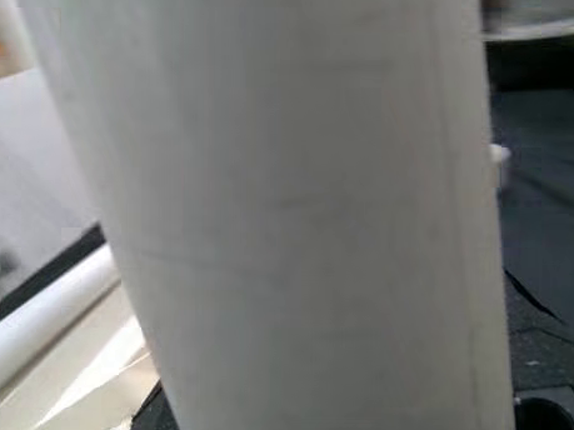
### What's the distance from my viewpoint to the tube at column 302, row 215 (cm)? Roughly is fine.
5

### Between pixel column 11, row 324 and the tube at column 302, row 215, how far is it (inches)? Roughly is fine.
15

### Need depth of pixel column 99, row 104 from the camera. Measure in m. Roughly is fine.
0.05

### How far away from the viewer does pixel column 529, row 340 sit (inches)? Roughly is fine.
3

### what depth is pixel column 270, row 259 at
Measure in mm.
51

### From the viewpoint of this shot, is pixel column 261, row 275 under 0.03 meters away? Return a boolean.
False

